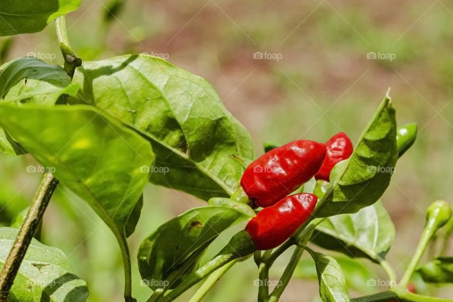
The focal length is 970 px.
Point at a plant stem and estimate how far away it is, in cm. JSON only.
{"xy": [205, 271], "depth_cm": 24.2}
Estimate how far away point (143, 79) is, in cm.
25.6
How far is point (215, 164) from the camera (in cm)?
28.0
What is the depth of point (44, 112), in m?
0.192
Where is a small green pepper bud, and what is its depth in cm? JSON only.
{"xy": [406, 137], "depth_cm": 26.7}
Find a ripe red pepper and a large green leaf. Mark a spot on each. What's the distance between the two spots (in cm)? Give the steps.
Ripe red pepper: pixel (282, 171), depth ≈ 24.9 cm
Large green leaf: pixel (171, 121), depth ≈ 26.4 cm
Offset in the image plane ≈ 3.3 cm
Depth offset = 26.4 − 24.9 = 1.5 cm
Total distance = √(offset in the image plane² + depth offset²) = √(3.3² + 1.5²) = 3.6 cm
